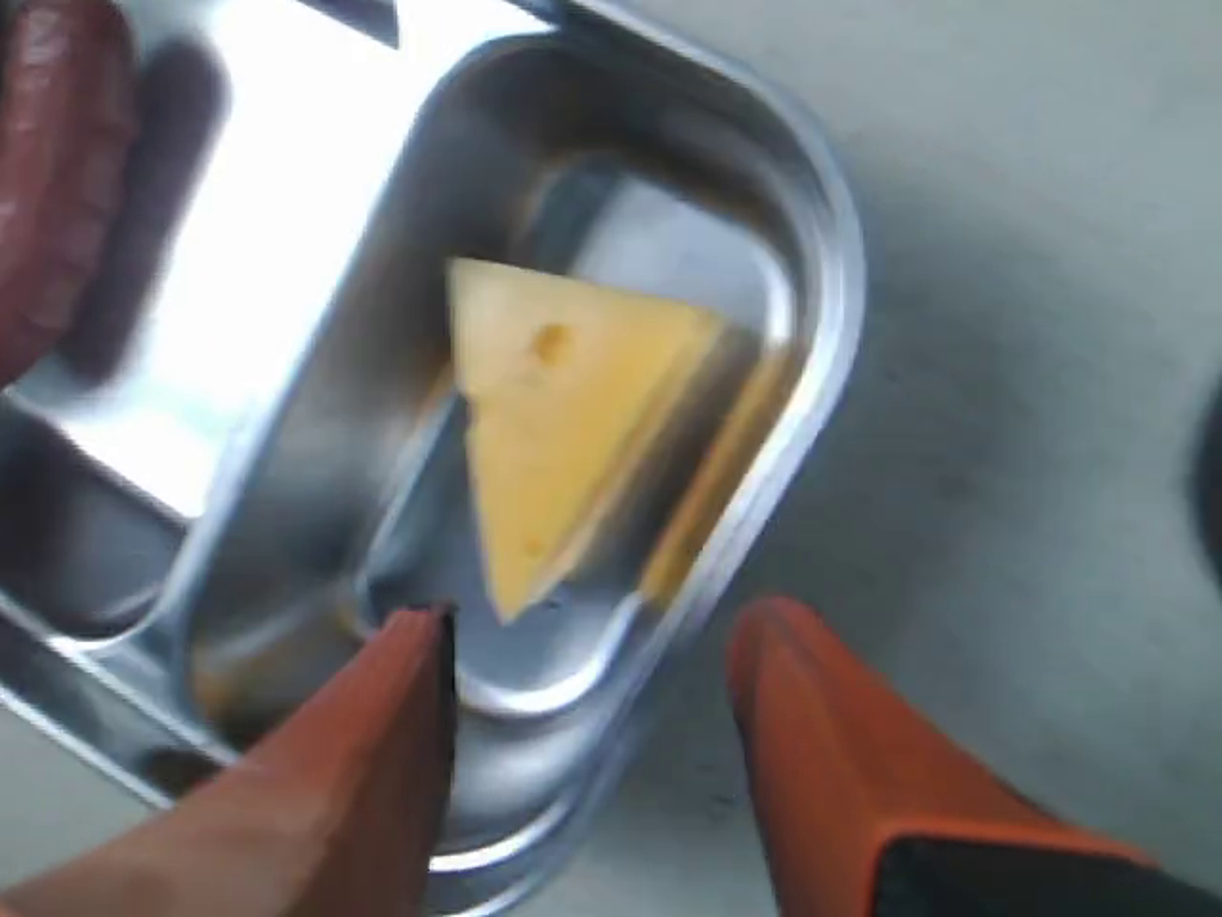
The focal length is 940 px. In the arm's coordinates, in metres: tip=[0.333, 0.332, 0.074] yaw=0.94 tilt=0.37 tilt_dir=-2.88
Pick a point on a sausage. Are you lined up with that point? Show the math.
Sausage: at (69, 67)
Going straight down, the gripper lands at: (633, 629)
Error right in the picture: about -0.144 m
Error up in the picture: about 0.094 m
Picture right, in the arm's axes = (cos(yaw), sin(yaw)) = (cos(0.94), sin(0.94)) = (0.590, 0.808)
Picture up, in the arm's axes = (-sin(yaw), cos(yaw)) = (-0.808, 0.590)
Move = error right * picture right + error up * picture up = -0.144 * (0.590, 0.808) + 0.094 * (-0.808, 0.590) = (-0.161, -0.061) m
Goal = tip + move = (0.333, 0.332) + (-0.161, -0.061) = (0.172, 0.271) m
Length of the move = sqrt((-0.161)^2 + (-0.061)^2) = 0.172 m
Lined up (within 0.02 m)? 0.172 >= 0.02, so no
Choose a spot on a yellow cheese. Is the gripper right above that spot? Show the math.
Yellow cheese: at (575, 371)
Going straight down, the gripper lands at: (633, 629)
Error right in the picture: about -0.024 m
Error up in the picture: about 0.033 m
Picture right, in the arm's axes = (cos(yaw), sin(yaw)) = (cos(0.94), sin(0.94)) = (0.590, 0.808)
Picture up, in the arm's axes = (-sin(yaw), cos(yaw)) = (-0.808, 0.590)
Move = error right * picture right + error up * picture up = -0.024 * (0.590, 0.808) + 0.033 * (-0.808, 0.590) = (-0.041, 0.000) m
Goal = tip + move = (0.333, 0.332) + (-0.041, 0.000) = (0.292, 0.332) m
Length of the move = sqrt((-0.041)^2 + 0.000^2) = 0.041 m
Lined up (within 0.02 m)? 0.041 >= 0.02, so no
